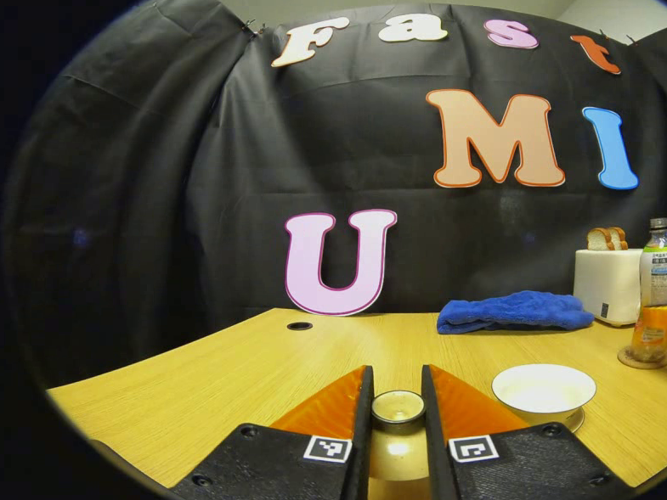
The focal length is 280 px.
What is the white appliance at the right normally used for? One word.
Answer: Toasting
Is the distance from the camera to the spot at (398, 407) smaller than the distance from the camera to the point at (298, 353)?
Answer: Yes.
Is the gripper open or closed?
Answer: The gripper is partly open, with its fingers around a small, round, shiny object.
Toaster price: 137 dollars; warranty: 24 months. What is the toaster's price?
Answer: 137 dollars
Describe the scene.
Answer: A gripper with orange and black fingers is positioned at a light wooden table, around a small round object. On the table are a white bowl, a blue cloth, a white toaster with bread and a bottle. Colorful cut-out letters decorate the black sheet behind it.
